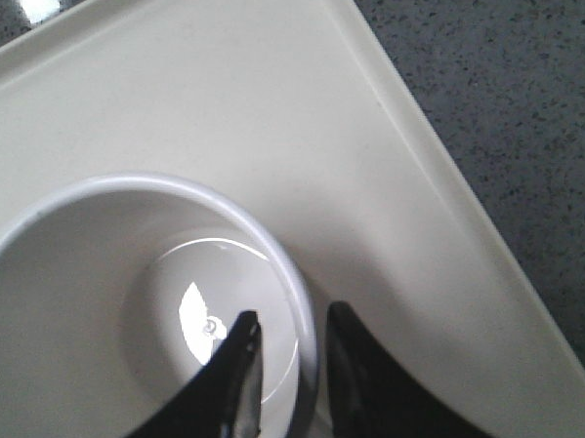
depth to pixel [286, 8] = 221 mm
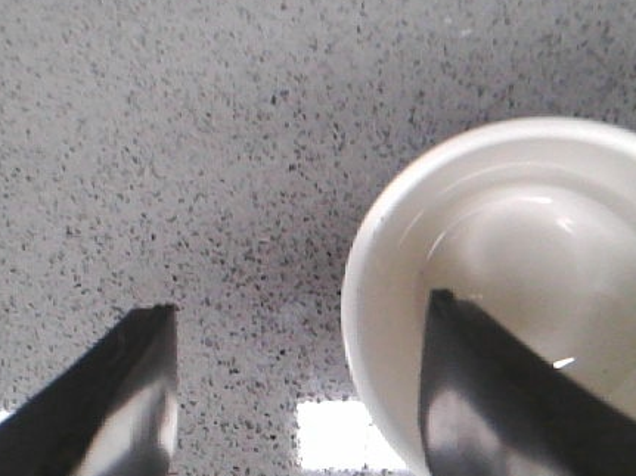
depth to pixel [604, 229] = 240 mm
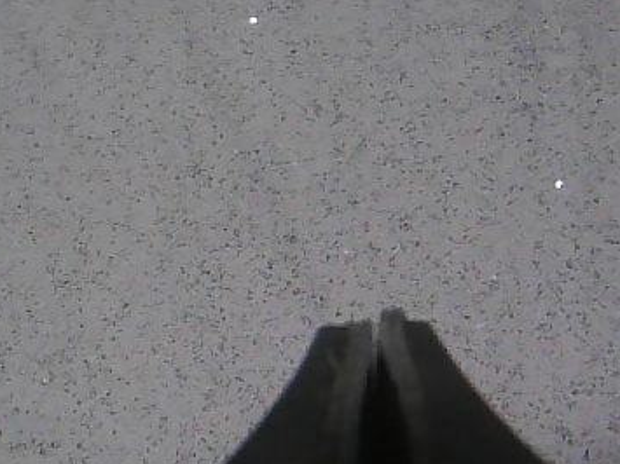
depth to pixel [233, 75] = 544 mm
